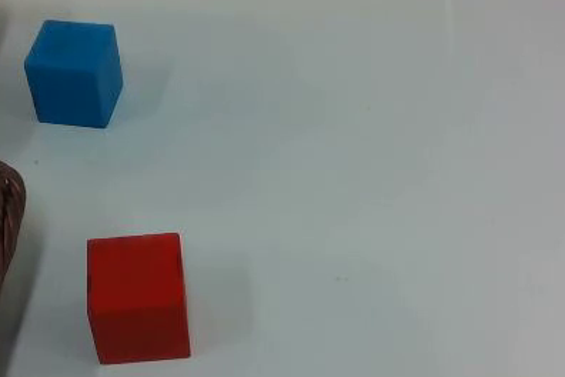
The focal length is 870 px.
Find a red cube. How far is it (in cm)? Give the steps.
Pixel: (137, 296)
Edges: (131, 235), (141, 362)
Span in pixels = √((141 − 131)² + (362 − 235)²) = 127 px
Actual span ≈ 6.8 cm
Distance = focal length × actual span ÷ span in pixels = 870 × 6.8 ÷ 127 = 46.6 cm
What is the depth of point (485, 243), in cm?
50.7
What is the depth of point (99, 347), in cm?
45.5
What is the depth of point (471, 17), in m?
0.648
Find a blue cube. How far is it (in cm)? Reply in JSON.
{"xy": [72, 70], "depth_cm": 55.7}
